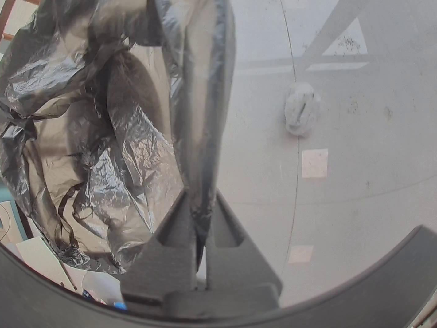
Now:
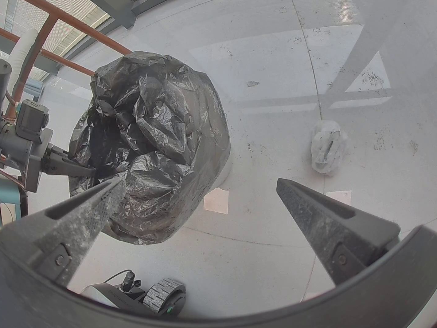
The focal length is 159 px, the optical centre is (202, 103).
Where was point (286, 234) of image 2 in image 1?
[263, 193]
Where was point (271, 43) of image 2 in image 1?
[245, 4]
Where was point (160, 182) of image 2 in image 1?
moved
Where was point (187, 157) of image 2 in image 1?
moved
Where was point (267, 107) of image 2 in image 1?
[240, 69]
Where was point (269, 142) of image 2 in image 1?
[243, 105]
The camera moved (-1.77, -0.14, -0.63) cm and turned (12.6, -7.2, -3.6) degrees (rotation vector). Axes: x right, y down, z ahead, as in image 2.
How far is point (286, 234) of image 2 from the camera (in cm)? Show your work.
In image 1: (263, 193)
Lens distortion: too large to triangulate
Estimated depth ≈ 26.4 cm
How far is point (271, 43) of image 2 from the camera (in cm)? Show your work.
In image 1: (245, 4)
Lens distortion: too large to triangulate
Estimated depth ≈ 41.3 cm
